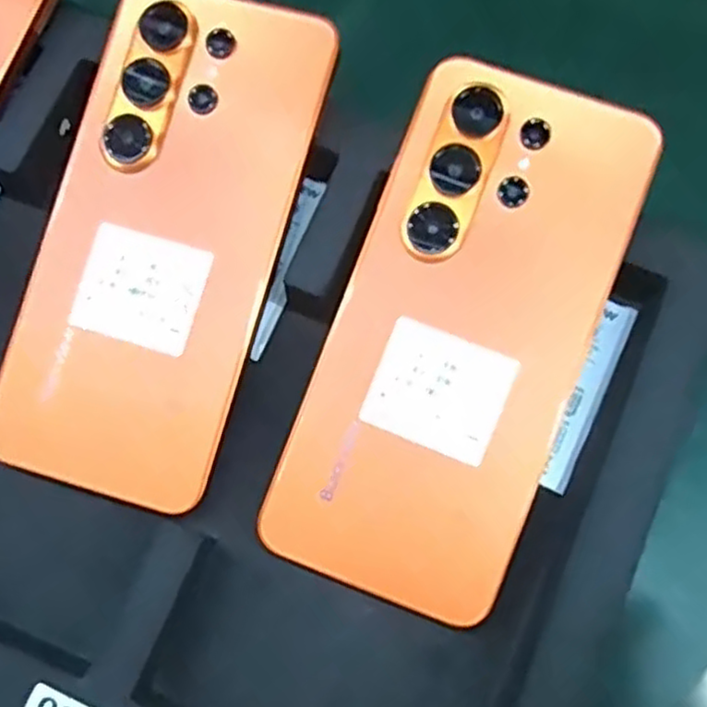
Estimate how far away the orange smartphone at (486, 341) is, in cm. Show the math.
Edge pixels: (559, 88), (365, 594)
Real size across the line of sight ≈ 17.0 cm
Size in the image = √((559 − 365)² + (594 − 88)²) = 542 px
Focal length ≈ 710 px
Distance from the camera = focal length × real size / size in the image = 710 × 17.0 / 542 = 22.3 cm
